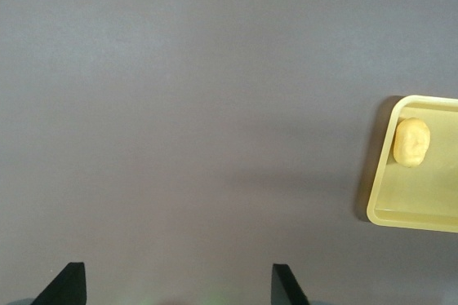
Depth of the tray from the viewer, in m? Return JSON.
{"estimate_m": 0.639}
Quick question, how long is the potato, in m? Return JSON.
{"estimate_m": 0.092}
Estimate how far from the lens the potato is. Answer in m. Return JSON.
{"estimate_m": 0.592}
